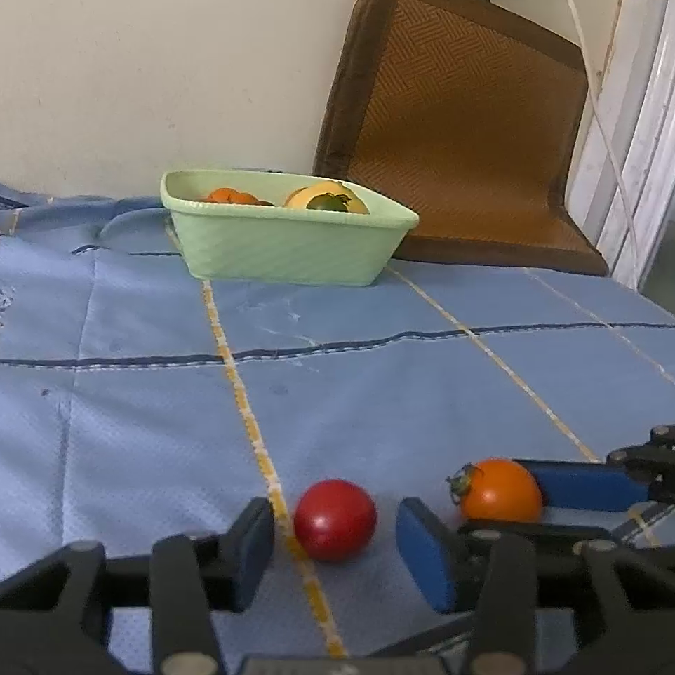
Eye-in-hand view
Suppose the orange tomato @ (496,488) was accidentally set down in the larger yellow fruit @ (332,197)'s spot. To return it, should it go left or right in this view?
Answer: Right.
Which direction, right or left as seen by the camera, moves the small red round fruit @ (336,513) horizontally farther from the orange tomato @ (496,488)?
Answer: Left.
Would the orange tomato @ (496,488) need a longer hook than the larger yellow fruit @ (332,197) to pull it in to the camera?
Answer: No.
